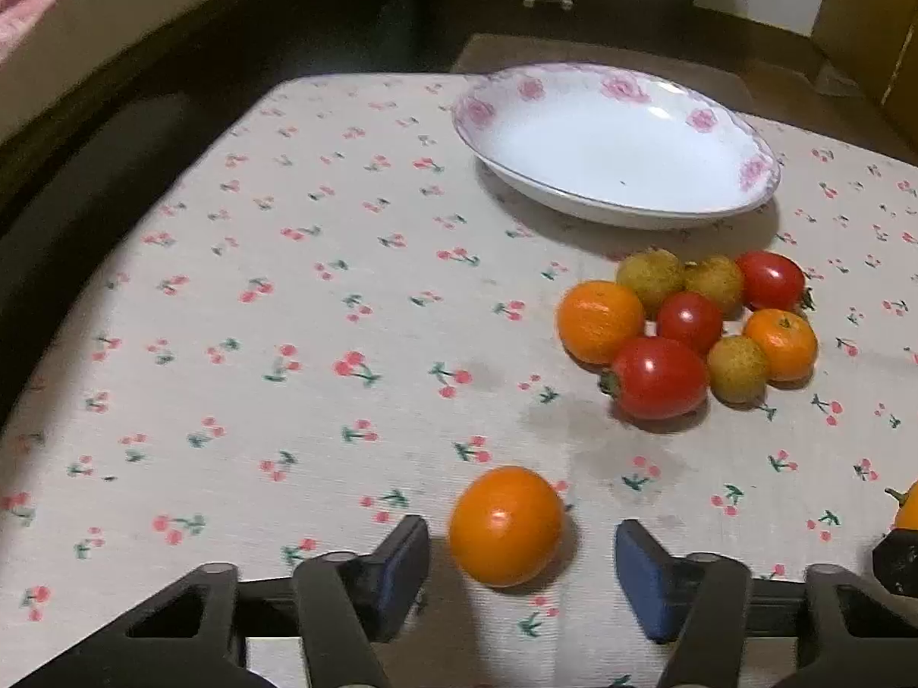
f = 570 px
The red tomato at pixel 657,378 is fixed in place; which horizontal direction should the cherry-print cloth at pixel 320,337 be shifted to reach it?
right
Horizontally, relative to the cherry-print cloth at pixel 320,337, is the flowered plate at pixel 606,145 left or right in the picture?
right
Is the red tomato at pixel 657,378 too wide for a parallel gripper with a 2.3 cm stroke? Reply YES or NO.
YES
From the camera's viewpoint, does the red tomato at pixel 657,378 sit closer or farther than the flowered plate at pixel 606,145?
closer
To reach where the cherry-print cloth at pixel 320,337 sits, must the flowered plate at pixel 606,145 move closer to the camera or farther from the camera?
closer
Assuming the cherry-print cloth at pixel 320,337 stays put, should the flowered plate at pixel 606,145 be carried down or up in the picture to reach it?
down
